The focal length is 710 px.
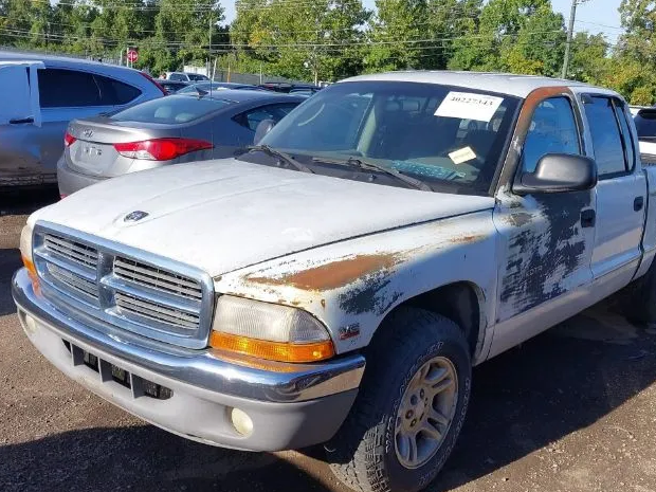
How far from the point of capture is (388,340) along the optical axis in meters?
2.81

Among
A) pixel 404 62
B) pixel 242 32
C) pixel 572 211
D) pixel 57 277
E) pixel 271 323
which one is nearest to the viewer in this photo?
pixel 271 323

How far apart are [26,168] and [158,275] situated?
6.04 m

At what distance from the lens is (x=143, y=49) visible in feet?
215

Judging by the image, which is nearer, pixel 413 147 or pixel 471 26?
pixel 413 147

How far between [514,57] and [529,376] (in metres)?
48.5

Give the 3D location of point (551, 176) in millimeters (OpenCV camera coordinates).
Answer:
(1070, -334, 3331)

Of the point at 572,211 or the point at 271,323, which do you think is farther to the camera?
the point at 572,211

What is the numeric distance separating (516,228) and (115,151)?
4023mm

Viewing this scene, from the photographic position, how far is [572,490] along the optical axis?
10.6 feet

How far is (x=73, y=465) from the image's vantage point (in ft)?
10.6

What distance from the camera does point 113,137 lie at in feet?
20.5

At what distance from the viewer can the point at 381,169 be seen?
3522 mm

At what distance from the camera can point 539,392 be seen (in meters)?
4.27

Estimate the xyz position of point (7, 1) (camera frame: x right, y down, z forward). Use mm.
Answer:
(-35180, -26930, 80928)

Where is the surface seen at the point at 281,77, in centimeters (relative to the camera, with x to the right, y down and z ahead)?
(-393, -1452, 6175)

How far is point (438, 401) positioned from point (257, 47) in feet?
223

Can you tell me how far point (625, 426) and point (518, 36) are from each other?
6353cm

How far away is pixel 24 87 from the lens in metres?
8.04

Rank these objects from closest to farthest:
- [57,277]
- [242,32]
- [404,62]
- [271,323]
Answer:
[271,323] < [57,277] < [404,62] < [242,32]

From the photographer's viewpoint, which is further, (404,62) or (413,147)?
(404,62)

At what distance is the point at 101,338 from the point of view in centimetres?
280

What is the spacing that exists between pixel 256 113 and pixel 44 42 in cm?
7541
